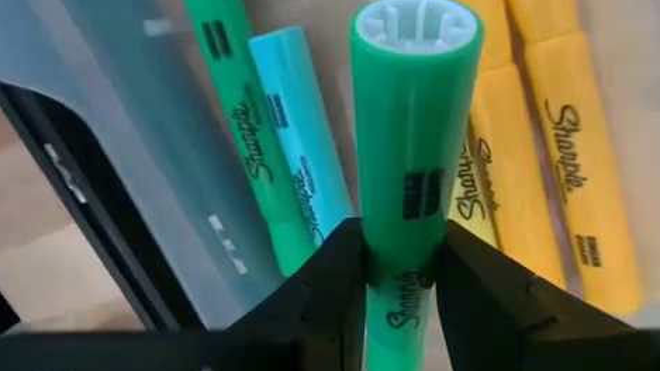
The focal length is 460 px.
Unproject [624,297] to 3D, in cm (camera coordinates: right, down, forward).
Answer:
(9.3, 3.6, 13.9)

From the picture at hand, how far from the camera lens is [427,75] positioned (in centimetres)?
5.9

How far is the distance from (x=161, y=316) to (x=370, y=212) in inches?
6.40

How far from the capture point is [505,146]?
5.20 inches

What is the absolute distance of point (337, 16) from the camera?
15.0cm

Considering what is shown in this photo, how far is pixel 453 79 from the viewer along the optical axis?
60mm

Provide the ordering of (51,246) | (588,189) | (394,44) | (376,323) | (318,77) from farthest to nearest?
(51,246)
(318,77)
(588,189)
(376,323)
(394,44)

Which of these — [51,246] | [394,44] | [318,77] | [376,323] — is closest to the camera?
[394,44]

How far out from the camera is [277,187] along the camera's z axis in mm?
159

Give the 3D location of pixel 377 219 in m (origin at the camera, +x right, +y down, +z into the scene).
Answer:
(0.009, 0.006, 0.082)

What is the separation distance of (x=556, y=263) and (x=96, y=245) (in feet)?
0.61

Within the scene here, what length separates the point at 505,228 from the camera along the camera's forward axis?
14.3 centimetres

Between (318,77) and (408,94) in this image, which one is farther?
(318,77)

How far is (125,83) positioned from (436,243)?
0.429ft

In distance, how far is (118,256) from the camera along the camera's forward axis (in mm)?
206

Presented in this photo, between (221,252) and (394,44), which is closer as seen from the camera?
(394,44)

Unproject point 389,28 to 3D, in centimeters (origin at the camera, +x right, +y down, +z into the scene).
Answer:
(0.8, -2.2, 6.3)

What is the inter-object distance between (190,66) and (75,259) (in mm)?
133

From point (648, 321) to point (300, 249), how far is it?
0.432 feet

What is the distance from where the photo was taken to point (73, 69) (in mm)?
165

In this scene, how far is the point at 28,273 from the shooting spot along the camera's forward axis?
0.853 ft

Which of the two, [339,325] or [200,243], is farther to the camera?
[200,243]

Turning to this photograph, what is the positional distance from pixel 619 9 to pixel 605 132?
3.6 centimetres
